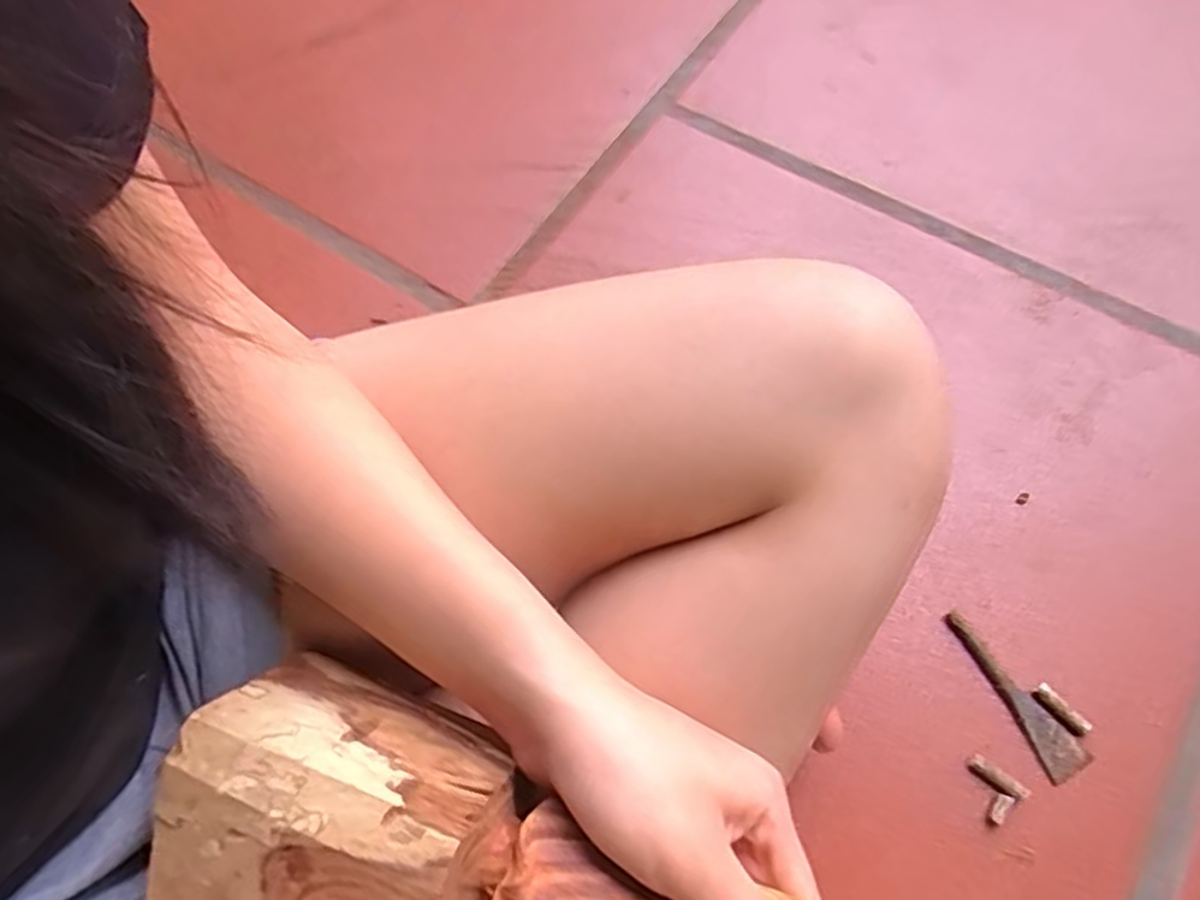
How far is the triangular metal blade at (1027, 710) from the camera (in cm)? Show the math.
Edge pixels: (952, 611), (1065, 782)
Actual span ≈ 11.6 cm
Span in pixels = sqrt((1065 - 952)^2 + (782 - 611)^2) = 205 px
Focal length ≈ 740 px
Depth = focal length * actual span / span in pixels = 740 * 11.6 / 205 = 41.9 cm
